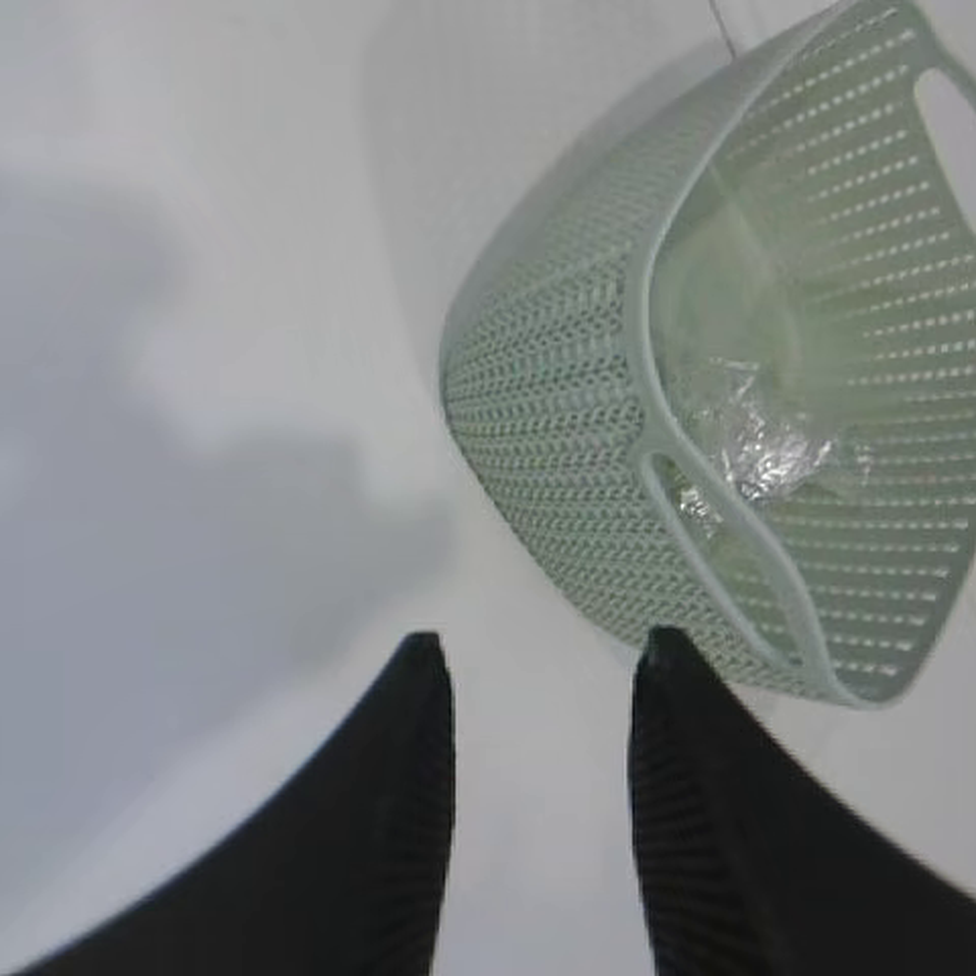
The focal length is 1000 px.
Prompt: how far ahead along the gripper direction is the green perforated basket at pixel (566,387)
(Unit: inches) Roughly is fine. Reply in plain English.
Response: 5 inches.

